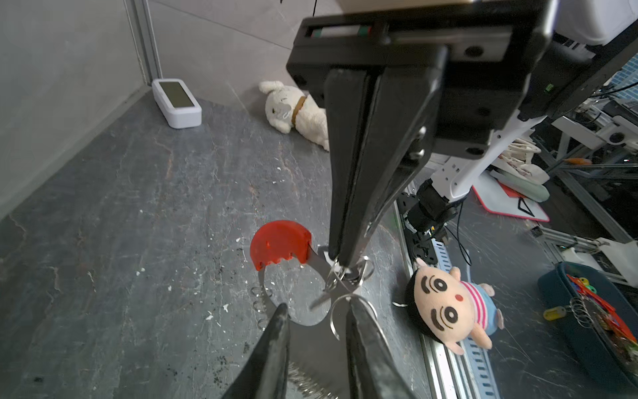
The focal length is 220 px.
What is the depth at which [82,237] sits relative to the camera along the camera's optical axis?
356 millimetres

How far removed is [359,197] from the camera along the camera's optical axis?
9.0 cm

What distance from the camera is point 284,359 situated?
8.5cm

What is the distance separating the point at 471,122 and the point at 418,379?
43.0cm

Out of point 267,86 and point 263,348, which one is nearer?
point 263,348

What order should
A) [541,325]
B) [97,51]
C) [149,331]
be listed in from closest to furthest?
[149,331], [97,51], [541,325]

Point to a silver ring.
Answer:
[336, 318]

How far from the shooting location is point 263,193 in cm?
51.3

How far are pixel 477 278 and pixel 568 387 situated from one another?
0.22m

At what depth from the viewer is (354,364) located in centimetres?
8.0

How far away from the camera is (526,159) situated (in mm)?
828

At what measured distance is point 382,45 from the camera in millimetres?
79

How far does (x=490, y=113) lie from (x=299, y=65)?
0.08 metres

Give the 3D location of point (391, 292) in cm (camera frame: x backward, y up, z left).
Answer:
(-45.4, -19.4, -14.9)

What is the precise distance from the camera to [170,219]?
415mm

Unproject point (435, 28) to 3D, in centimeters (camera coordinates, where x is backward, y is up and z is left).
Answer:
(-7.5, 5.1, -4.0)

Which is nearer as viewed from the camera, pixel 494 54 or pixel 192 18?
pixel 494 54

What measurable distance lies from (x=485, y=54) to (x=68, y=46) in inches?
25.90
